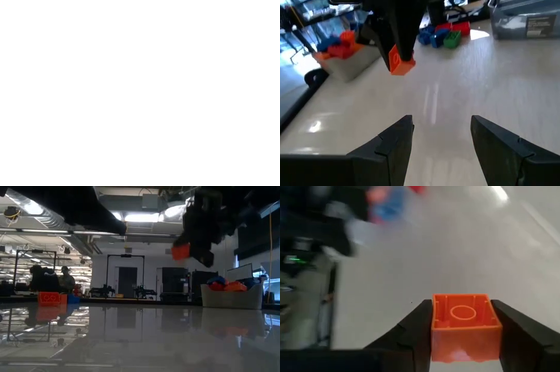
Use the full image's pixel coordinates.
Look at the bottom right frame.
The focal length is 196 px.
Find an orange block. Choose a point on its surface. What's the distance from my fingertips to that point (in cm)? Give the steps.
Where the fingertips would meet: pixel (458, 309), depth ≈ 10.9 cm
Orange block: pixel (464, 326), depth ≈ 9.2 cm
Ahead = object depth - fingertip depth = 9.2 - 10.9 = -1.7 cm
Right of the fingertips ≈ 0.1 cm
Down from the fingertips ≈ 0.5 cm
Straight-line distance = sqrt(ahead^2 + right^2 + down^2) = sqrt((-1.7)^2 + 0.1^2 + 0.5^2) = 1.8 cm
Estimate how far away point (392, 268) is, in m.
0.385
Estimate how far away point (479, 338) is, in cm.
8.5
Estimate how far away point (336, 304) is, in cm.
45.6
